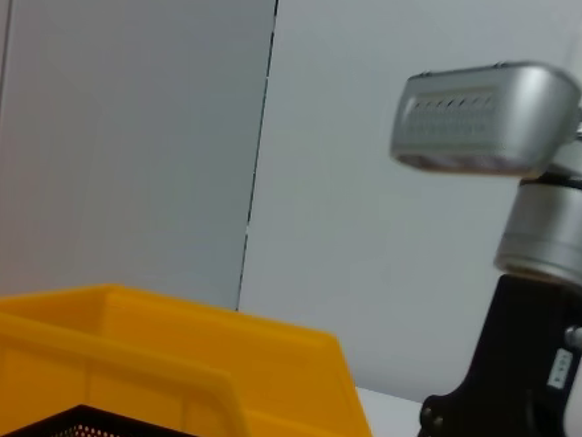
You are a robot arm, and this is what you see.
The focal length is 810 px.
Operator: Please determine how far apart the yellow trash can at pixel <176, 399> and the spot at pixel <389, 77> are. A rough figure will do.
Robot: 22 in
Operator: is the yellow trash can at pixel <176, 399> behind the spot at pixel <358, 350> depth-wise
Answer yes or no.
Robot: no
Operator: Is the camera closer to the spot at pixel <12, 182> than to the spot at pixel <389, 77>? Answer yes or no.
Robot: yes
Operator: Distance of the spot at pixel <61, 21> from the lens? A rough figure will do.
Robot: 23 in
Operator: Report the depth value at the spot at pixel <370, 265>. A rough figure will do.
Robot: 35 in
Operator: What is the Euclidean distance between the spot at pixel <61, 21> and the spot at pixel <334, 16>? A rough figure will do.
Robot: 15 in
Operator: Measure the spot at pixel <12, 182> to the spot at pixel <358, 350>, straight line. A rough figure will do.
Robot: 18 in
